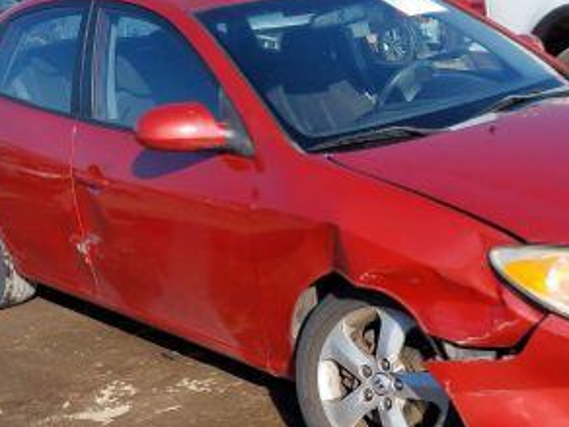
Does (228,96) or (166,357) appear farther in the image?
(166,357)

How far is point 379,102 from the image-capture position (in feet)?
12.2

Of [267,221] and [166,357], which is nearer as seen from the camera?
[267,221]

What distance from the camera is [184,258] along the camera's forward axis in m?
3.76

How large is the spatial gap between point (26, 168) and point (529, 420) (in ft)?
8.50

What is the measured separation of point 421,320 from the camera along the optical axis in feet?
9.64

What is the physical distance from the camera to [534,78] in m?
4.10

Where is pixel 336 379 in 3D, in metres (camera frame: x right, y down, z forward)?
(0.17, 0.54, 3.36)

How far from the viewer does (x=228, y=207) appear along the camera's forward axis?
3505 millimetres

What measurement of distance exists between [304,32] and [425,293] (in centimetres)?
141

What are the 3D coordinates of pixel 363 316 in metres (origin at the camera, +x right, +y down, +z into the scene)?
(0.25, 0.32, 3.20)

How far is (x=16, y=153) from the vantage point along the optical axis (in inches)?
180

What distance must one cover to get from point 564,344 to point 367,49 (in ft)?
5.39

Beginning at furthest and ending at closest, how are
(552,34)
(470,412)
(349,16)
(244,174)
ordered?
1. (552,34)
2. (349,16)
3. (244,174)
4. (470,412)

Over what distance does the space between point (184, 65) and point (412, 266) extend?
134 centimetres

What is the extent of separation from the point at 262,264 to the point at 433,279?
73cm

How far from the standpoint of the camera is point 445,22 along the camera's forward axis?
14.3ft

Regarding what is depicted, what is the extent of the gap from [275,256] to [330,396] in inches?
19.3

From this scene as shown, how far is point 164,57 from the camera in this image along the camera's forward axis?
12.9 ft

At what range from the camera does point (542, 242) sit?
2.77 metres

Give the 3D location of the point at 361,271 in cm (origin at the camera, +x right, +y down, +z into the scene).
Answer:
(23, 17, 307)

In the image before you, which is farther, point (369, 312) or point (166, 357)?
point (166, 357)

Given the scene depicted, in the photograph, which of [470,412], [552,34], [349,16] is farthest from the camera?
[552,34]
